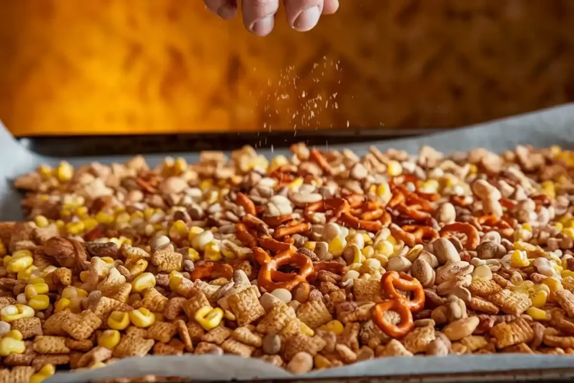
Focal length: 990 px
(1) So how long's the toasted cereal piece at [302, 345], in mm?
Solution: ~23 mm
(2) what depth is the toasted cereal piece at [302, 345] at
In mm, please.
Solution: ~530 mm
(3) Test: the corn cereal square at [246, 306] width greater than 30 mm? Write 1 for yes and 0 for no.
Solution: 0
